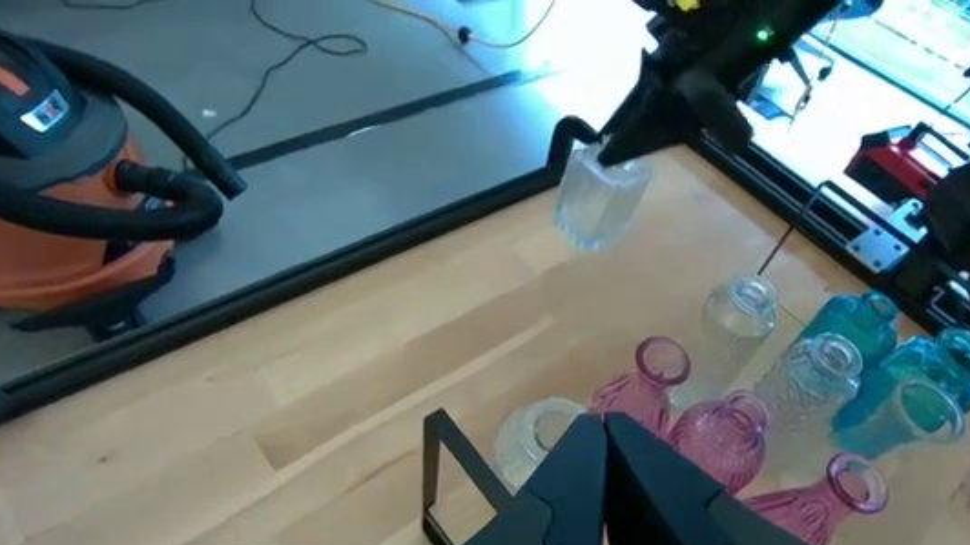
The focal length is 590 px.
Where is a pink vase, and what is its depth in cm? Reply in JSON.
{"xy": [717, 431], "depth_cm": 37.0}
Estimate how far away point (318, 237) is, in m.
1.685
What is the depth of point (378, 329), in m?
0.546
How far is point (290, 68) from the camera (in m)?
2.140
